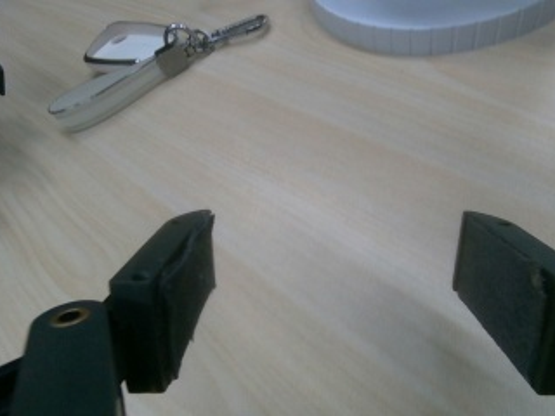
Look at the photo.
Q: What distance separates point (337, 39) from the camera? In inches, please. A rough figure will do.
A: 9
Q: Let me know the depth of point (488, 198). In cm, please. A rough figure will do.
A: 14
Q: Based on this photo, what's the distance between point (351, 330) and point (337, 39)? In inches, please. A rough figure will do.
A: 7
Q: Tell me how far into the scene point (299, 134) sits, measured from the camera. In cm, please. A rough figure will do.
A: 19
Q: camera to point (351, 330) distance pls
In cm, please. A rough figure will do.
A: 14
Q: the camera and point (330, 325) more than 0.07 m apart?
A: yes
